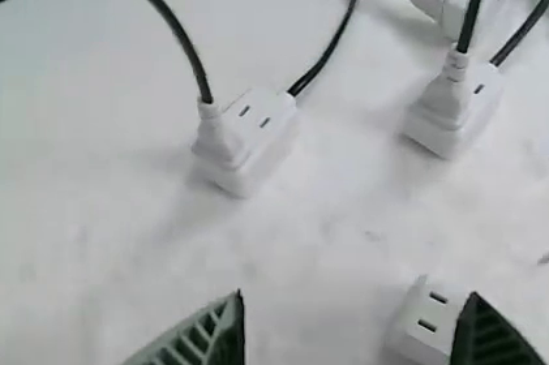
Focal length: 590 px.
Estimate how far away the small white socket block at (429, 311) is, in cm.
21.1
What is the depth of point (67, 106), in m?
0.299
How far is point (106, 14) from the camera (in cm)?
33.3
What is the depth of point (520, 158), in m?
0.275
